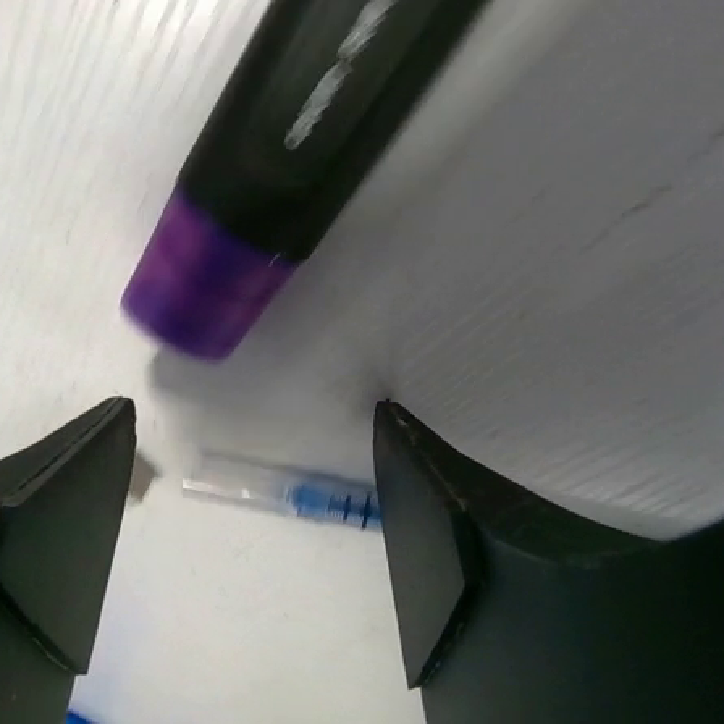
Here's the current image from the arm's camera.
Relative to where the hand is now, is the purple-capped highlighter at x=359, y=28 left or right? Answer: right
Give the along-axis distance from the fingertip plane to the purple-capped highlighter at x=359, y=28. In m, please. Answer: 0.006 m
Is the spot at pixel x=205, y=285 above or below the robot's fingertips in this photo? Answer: above
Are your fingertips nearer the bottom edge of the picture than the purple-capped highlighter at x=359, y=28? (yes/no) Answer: yes
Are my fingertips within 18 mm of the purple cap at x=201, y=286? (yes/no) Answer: no
